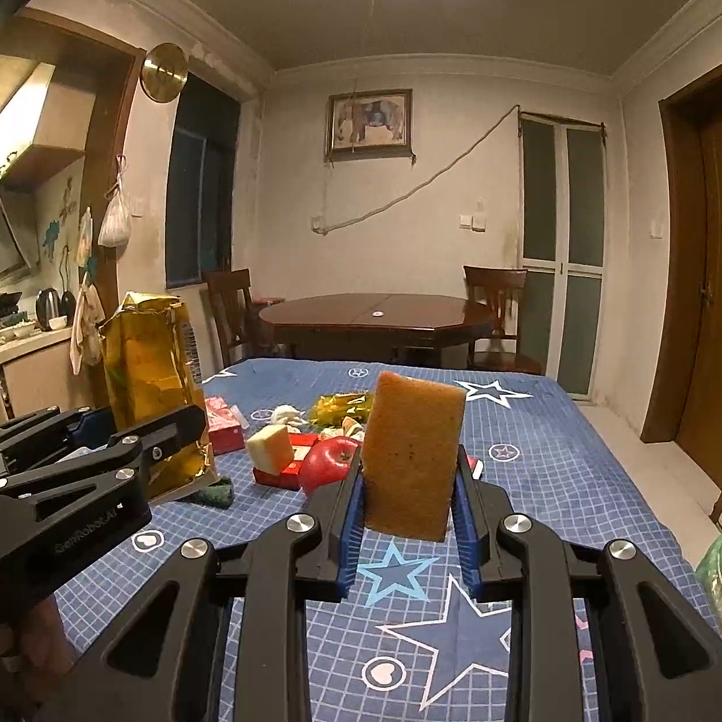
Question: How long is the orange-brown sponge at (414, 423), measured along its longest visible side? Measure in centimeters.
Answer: I'd guess 4.8 cm.

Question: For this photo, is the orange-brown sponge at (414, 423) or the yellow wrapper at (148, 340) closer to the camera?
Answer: The orange-brown sponge sits closer.

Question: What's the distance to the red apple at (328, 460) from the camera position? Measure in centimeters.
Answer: It's 31.9 cm away.

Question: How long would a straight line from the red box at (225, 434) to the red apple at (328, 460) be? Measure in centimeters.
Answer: Somewhere around 20.0 cm.

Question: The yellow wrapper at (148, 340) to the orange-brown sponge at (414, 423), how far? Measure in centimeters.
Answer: It comes to 13.9 cm.

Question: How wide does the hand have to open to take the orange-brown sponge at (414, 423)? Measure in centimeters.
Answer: I'd say 2.8 cm.

